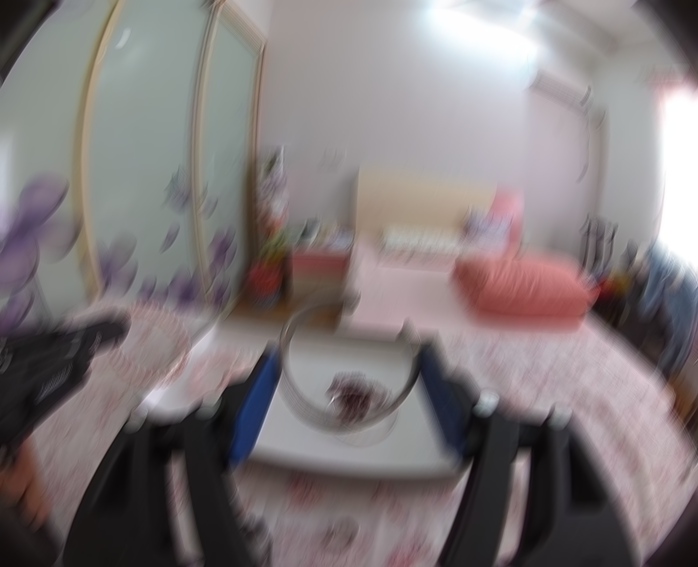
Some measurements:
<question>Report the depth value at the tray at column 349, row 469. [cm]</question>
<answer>16.5 centimetres.</answer>
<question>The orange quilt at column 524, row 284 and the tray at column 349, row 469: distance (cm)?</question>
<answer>112.5 centimetres.</answer>
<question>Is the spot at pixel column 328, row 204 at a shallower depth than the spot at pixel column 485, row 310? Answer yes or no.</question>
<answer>No.</answer>
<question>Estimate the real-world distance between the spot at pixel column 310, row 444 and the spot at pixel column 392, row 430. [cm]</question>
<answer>8.3 centimetres.</answer>
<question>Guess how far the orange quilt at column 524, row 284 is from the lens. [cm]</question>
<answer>98.6 centimetres.</answer>
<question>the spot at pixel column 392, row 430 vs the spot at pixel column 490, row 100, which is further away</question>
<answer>The spot at pixel column 490, row 100.</answer>
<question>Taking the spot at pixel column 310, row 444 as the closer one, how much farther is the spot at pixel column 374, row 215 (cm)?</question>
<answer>186.3 centimetres.</answer>
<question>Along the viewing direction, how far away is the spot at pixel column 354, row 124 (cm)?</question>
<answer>190.7 centimetres.</answer>
